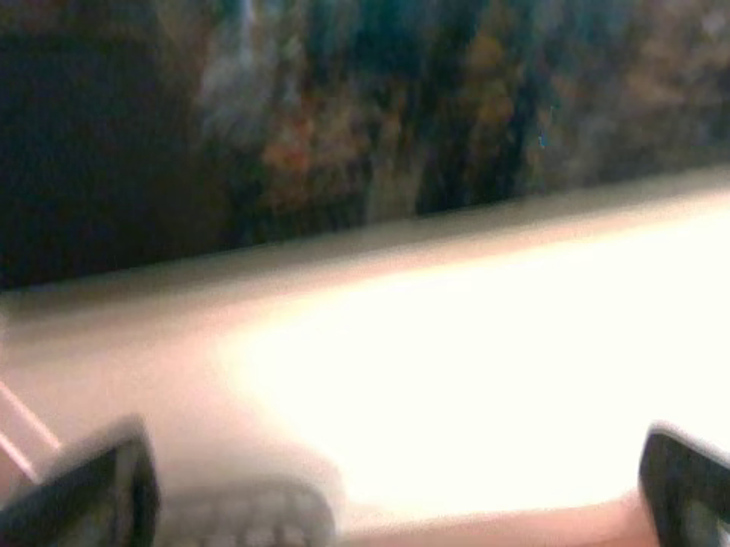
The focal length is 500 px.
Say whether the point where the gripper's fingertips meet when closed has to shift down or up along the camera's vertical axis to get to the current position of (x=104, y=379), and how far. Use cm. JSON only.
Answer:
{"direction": "down", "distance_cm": 6.7}

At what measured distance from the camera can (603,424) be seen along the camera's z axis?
570 millimetres

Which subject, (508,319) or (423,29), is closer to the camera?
(508,319)

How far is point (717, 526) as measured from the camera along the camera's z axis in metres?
0.071

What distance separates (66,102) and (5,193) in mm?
113

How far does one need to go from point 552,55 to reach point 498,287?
282 mm

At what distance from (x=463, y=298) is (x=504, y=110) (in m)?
0.244

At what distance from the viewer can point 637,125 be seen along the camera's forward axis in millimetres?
577

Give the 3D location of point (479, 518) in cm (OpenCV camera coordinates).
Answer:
(15.3, 32.7, 64.3)

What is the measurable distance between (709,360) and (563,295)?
0.201 meters

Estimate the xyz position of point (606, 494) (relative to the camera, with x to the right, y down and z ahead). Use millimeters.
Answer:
(318, 292, 624)

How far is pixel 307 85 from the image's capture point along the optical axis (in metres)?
0.563

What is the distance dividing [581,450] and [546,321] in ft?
0.676

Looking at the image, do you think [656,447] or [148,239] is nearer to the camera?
[656,447]

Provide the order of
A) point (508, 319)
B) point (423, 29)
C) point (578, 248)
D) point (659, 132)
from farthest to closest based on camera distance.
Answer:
point (659, 132), point (423, 29), point (508, 319), point (578, 248)

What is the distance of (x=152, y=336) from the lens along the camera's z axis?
1.568ft

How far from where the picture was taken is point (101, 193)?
536mm

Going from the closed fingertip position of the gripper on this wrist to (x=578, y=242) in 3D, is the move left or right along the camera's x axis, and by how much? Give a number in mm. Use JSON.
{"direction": "right", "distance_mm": 201}

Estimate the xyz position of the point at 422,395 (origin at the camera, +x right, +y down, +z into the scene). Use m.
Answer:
(0.064, 0.136, 0.546)

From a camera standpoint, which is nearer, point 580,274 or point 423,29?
point 580,274

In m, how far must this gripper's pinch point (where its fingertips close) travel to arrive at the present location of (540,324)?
0.449

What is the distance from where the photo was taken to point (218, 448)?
0.541 m

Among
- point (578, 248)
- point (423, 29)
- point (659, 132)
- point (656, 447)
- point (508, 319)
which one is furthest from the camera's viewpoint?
point (659, 132)

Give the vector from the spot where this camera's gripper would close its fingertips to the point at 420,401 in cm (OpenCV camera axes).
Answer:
(5.7, 11.0, 45.5)

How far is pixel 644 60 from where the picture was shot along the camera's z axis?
54.5 centimetres

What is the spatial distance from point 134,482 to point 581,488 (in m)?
0.667

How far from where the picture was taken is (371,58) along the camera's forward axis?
1.815 ft
